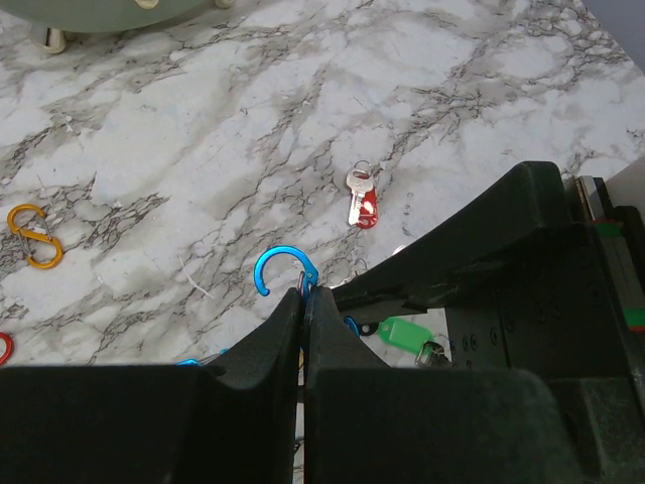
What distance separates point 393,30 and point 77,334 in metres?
0.402

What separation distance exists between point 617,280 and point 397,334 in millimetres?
229

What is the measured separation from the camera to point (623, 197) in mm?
107

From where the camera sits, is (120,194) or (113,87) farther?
(113,87)

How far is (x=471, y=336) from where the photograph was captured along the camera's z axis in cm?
16.5

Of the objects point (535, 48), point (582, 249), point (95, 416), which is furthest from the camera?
point (535, 48)

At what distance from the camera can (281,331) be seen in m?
0.098

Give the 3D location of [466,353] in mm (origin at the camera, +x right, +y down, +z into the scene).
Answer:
(60, 46, 169)

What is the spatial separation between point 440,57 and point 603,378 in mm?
402

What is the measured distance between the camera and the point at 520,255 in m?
0.120

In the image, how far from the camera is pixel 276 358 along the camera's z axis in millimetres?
81

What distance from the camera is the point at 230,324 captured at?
0.295 metres

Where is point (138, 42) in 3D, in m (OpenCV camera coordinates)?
(-0.165, -0.180, 0.344)

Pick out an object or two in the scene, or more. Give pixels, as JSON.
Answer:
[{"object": "blue keyring", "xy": [283, 270]}]

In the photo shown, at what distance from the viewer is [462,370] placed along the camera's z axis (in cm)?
3.4

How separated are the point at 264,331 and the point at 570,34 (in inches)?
21.96

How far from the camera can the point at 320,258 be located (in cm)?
32.4
